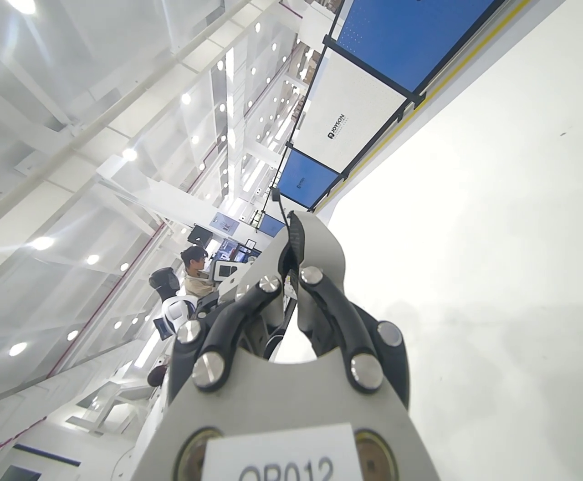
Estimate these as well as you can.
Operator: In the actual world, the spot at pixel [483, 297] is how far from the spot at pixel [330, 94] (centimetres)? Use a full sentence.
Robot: Measured in 3D, the distance from the spot at pixel [483, 297] to the spot at pixel [330, 94] is 265.8 centimetres.
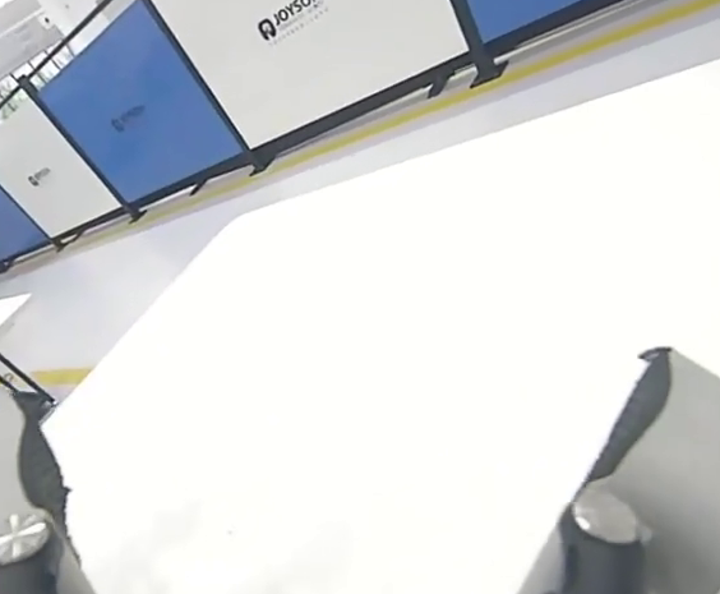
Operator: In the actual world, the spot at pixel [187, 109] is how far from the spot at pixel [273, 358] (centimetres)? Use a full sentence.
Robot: Measured in 3D, the distance from the spot at pixel [187, 109] to the spot at pixel [273, 358] is 313.5 centimetres.
